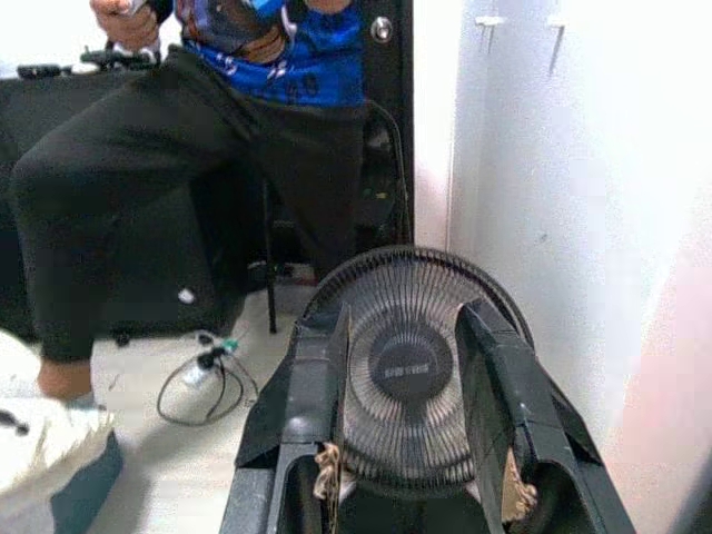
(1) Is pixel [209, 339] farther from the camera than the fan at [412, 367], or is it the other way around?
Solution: pixel [209, 339]
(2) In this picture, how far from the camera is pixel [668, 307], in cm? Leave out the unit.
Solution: 44.7
